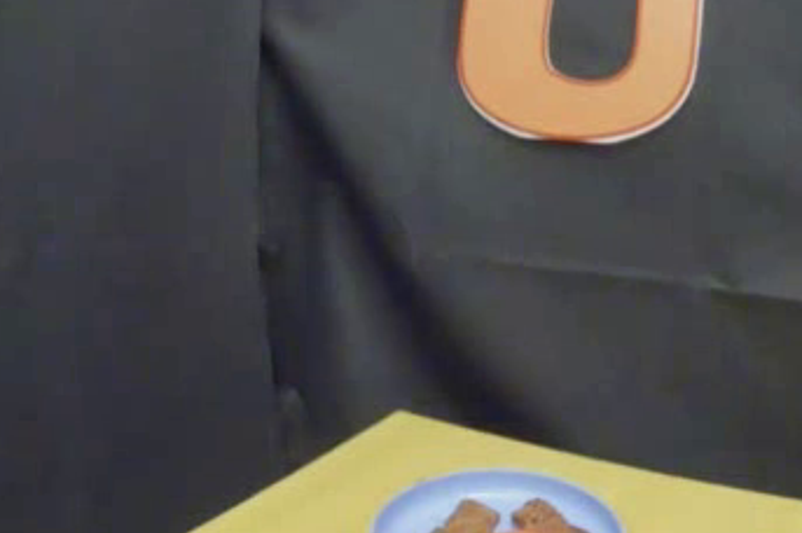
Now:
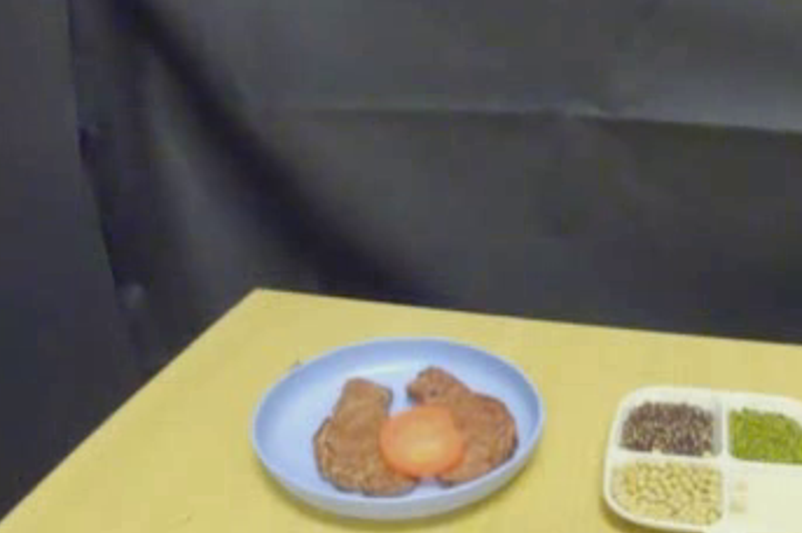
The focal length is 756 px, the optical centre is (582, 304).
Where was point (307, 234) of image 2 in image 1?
[453, 371]
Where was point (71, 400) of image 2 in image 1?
[213, 478]
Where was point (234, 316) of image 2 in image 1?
[375, 431]
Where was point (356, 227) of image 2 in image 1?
[497, 370]
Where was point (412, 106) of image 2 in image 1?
[558, 262]
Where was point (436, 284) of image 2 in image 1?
[560, 429]
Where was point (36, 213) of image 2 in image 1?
[208, 312]
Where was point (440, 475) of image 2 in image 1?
out of view
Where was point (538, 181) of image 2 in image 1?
[665, 340]
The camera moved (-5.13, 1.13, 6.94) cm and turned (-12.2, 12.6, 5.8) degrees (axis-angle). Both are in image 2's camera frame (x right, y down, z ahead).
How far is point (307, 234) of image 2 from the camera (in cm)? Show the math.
Match in image 1: (453, 371)
Lens distortion: too large to triangulate
Depth ≈ 76.6 cm
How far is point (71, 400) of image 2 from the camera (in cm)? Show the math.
Match in image 1: (213, 478)
Lens distortion: too large to triangulate
Depth ≈ 70.3 cm
